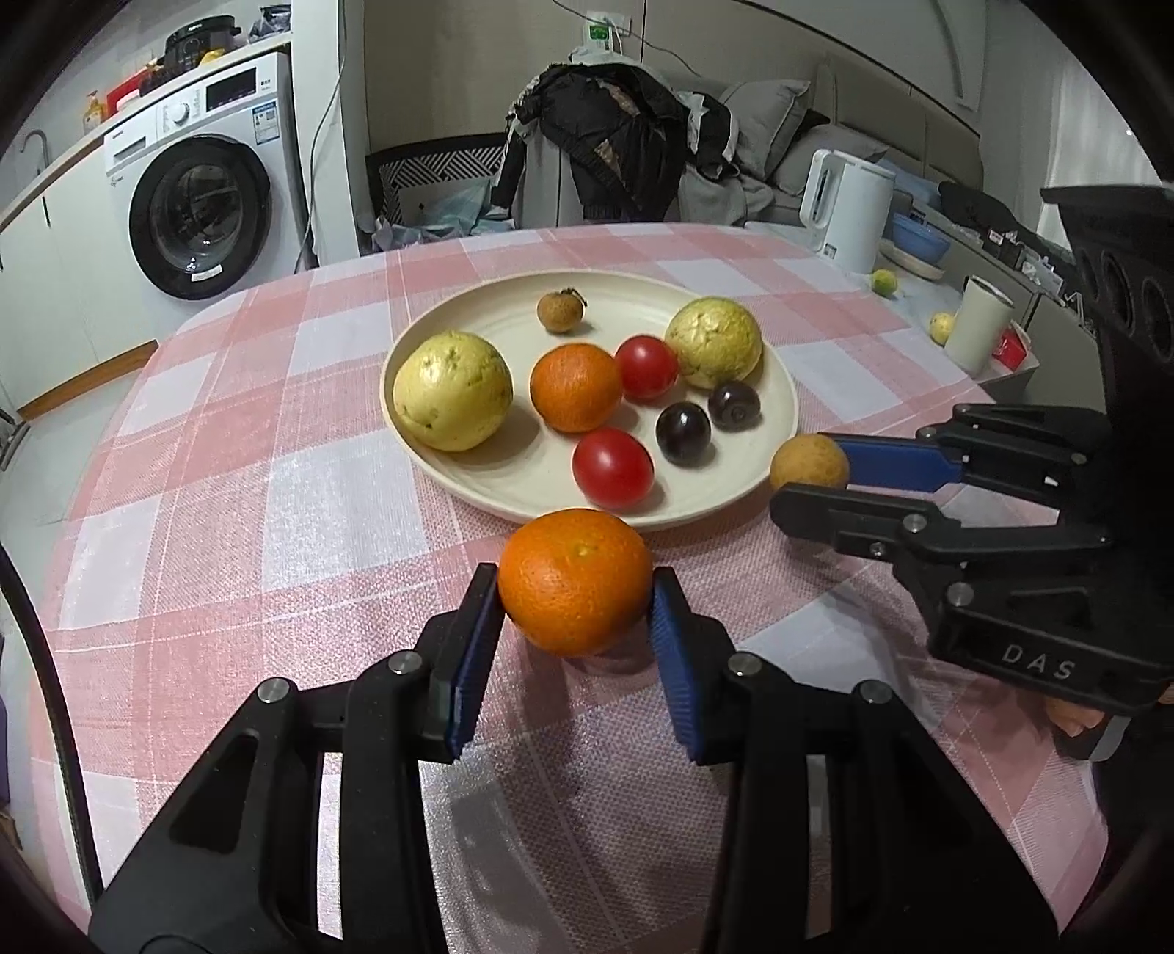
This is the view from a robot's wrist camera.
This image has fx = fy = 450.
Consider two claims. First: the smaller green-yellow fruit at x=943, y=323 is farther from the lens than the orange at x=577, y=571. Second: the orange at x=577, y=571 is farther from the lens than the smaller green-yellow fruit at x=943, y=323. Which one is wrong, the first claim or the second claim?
the second claim
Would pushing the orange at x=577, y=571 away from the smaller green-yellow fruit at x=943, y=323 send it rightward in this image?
no
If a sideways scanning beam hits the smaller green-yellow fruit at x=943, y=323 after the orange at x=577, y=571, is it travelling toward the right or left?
right
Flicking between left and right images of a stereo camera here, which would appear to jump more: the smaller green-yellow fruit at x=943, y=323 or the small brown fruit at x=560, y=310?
the small brown fruit
